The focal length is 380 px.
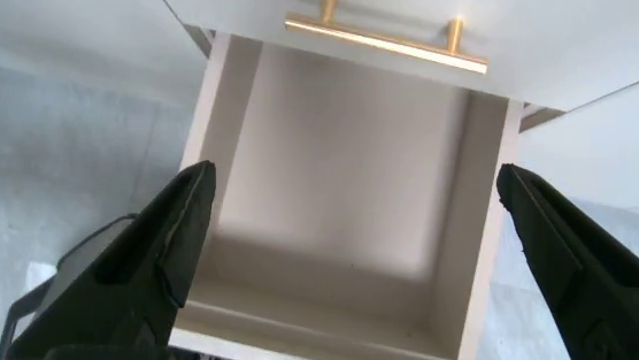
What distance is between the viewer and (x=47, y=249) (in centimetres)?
88.4

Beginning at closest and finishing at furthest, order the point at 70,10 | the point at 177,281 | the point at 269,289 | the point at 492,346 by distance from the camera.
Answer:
1. the point at 177,281
2. the point at 70,10
3. the point at 269,289
4. the point at 492,346

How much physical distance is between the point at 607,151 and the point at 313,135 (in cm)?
39.5

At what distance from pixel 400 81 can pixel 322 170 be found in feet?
0.588

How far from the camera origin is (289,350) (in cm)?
39.0

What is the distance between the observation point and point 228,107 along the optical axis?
0.468 m

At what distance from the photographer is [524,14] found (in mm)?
225

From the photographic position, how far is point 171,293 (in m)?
0.094

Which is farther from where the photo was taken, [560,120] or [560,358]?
[560,358]

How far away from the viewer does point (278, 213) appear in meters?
0.545

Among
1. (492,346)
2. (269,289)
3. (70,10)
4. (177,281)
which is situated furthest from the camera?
(492,346)

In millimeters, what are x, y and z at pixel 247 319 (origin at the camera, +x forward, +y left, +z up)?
(414, 78, -153)

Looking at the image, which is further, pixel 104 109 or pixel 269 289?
pixel 104 109

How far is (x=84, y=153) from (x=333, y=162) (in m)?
0.665

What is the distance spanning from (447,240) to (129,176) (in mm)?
727

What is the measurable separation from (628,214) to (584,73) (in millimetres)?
817

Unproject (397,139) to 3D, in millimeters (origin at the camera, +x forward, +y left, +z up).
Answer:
(560, -117, 60)

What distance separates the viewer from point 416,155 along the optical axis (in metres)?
0.559

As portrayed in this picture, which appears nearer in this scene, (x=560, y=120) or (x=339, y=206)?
(x=560, y=120)

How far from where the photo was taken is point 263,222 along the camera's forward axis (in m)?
0.542

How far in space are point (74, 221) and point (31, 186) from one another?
5.17 inches

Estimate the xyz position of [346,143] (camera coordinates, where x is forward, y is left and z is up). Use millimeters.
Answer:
(559, -41, 55)

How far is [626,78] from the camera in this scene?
27.9 centimetres
